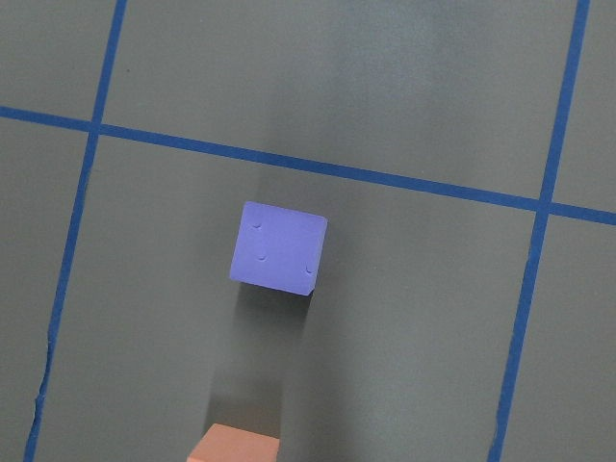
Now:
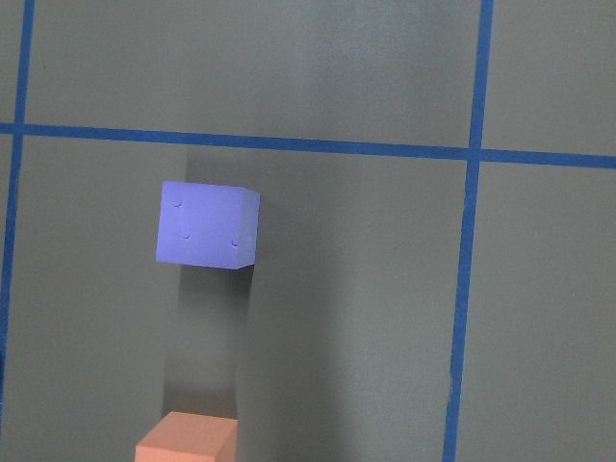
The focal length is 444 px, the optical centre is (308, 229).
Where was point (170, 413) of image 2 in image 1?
[215, 425]
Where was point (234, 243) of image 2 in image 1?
[308, 270]
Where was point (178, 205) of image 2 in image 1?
[256, 226]
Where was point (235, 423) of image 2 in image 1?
[277, 442]
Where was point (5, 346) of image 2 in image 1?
[56, 339]
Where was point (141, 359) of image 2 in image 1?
[191, 368]
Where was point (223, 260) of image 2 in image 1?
[295, 285]
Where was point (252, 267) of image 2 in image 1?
[313, 292]
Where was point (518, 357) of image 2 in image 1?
[565, 410]
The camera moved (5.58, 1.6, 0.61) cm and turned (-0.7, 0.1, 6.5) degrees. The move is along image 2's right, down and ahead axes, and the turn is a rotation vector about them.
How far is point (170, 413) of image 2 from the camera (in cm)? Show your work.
Same point in image 1: (215, 425)
Lens distortion: small
Without the rotation = (215, 425) rotated by (0.7, -0.1, -6.5) degrees = (237, 428)
Disparity in x = 237 − 170 = 67 px
Pixels from centre = 237 − 308 = -71 px
Depth = (focal length × move right − pixels from centre × move ahead) ÷ disparity = (444 × 5.58 − (-71) × 0.61) ÷ 67 = (2477.52 − (-43.31)) ÷ 67 = 2520.83 ÷ 67 = 37.6 cm
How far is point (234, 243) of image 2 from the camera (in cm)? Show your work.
Same point in image 1: (308, 270)
Lens distortion: small
Without the rotation = (308, 270) rotated by (0.7, -0.1, -6.5) degrees = (312, 264)
Disparity in x = 312 − 234 = 78 px
Pixels from centre = 312 − 308 = 4 px
Depth = (focal length × move right − pixels from centre × move ahead) ÷ disparity = (444 × 5.58 − 4 × 0.61) ÷ 78 = (2477.52 − 2.44) ÷ 78 = 2475.08 ÷ 78 = 31.7 cm
